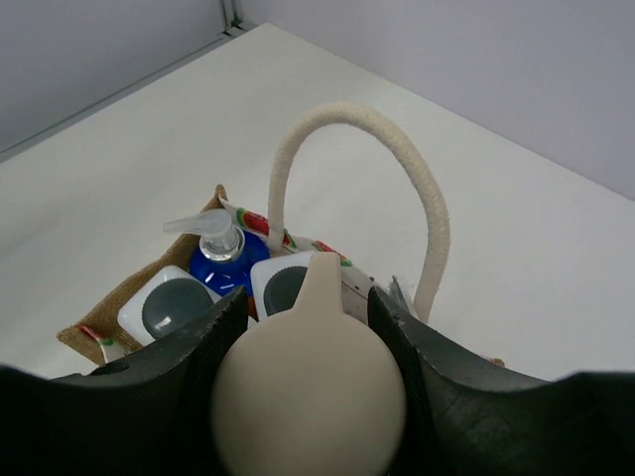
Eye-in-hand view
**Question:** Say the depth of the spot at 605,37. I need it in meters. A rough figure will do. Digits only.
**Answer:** 0.39

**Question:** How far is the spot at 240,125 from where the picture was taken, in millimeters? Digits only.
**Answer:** 548

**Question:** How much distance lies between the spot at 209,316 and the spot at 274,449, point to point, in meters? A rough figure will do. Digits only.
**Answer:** 0.04

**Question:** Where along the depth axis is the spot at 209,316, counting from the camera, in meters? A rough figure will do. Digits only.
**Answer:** 0.11

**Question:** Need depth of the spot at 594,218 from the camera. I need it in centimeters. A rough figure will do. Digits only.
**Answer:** 45

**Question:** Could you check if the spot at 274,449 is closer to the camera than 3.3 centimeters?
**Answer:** no

